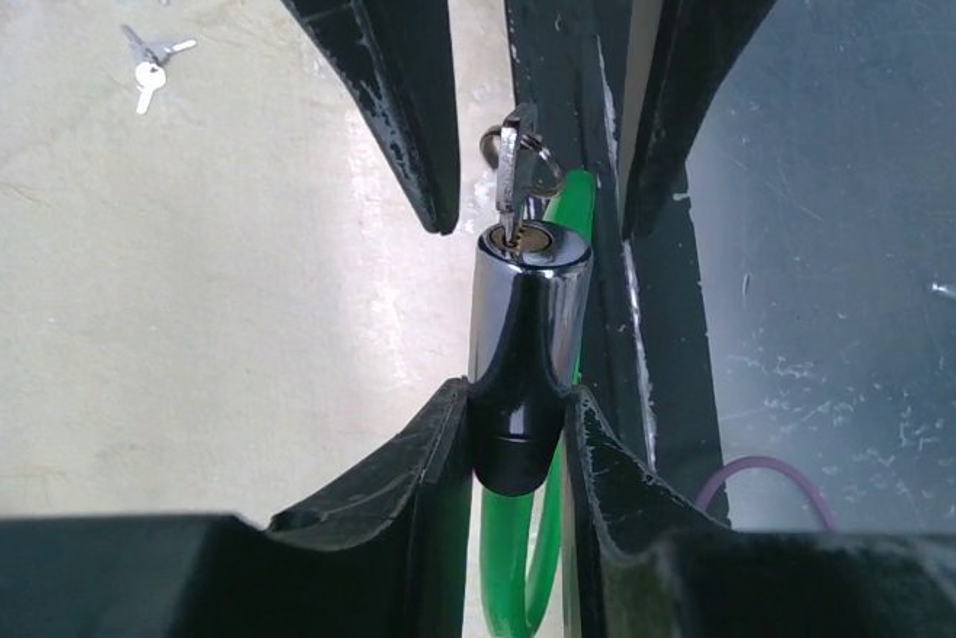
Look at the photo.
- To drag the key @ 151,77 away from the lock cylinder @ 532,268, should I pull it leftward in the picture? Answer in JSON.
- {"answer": "yes"}
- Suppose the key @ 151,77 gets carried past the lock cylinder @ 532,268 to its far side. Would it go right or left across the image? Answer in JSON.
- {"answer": "right"}
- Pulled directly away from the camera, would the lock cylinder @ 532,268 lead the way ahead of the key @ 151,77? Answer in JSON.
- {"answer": "no"}
